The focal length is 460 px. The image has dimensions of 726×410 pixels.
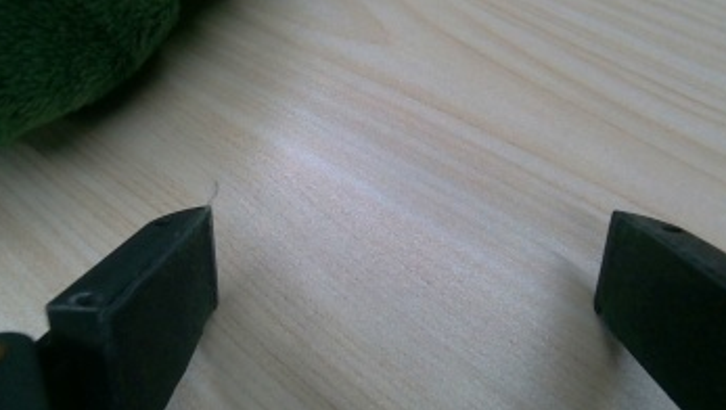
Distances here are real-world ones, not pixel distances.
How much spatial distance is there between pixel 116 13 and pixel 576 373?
0.13 m

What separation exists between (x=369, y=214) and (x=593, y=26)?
0.10 m

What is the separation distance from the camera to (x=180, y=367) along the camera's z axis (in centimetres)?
7.3

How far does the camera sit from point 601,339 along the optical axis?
0.324ft

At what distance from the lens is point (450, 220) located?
0.11 metres

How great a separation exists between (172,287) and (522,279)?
2.95 inches

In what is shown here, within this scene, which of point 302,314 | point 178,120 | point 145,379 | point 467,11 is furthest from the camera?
point 467,11

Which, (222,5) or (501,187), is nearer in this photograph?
(501,187)

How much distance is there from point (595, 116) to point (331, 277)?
0.282 ft

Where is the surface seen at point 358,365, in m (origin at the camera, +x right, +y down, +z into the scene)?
(-0.001, 0.034, 0.096)

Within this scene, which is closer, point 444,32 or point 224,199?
point 224,199

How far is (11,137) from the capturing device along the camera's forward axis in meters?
0.10

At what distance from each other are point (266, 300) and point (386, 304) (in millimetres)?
27

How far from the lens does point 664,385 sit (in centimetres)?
7.0

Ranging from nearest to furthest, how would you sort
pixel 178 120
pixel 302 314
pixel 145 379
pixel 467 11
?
pixel 145 379
pixel 302 314
pixel 178 120
pixel 467 11

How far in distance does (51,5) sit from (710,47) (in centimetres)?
18.1

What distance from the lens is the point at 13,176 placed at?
11.8cm

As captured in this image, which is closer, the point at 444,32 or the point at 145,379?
the point at 145,379

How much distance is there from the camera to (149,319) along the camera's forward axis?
0.06m

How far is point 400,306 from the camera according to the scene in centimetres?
10.2

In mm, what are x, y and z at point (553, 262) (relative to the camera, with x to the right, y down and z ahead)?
(45, 13, 107)

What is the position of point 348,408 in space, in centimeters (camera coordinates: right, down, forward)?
(-0.3, 4.1, 9.2)

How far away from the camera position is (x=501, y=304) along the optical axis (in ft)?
0.34
